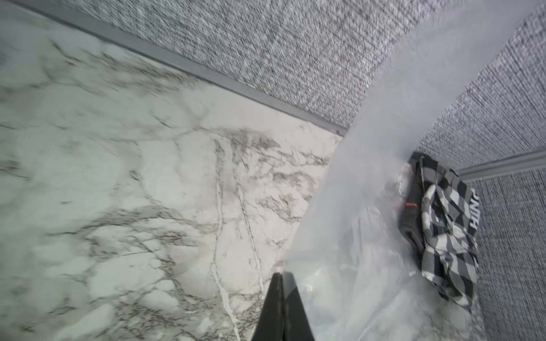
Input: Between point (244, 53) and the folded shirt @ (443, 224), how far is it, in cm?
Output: around 53.7 centimeters
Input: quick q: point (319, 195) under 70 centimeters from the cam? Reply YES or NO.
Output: YES
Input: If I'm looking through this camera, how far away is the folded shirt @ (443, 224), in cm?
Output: around 43.9 centimeters
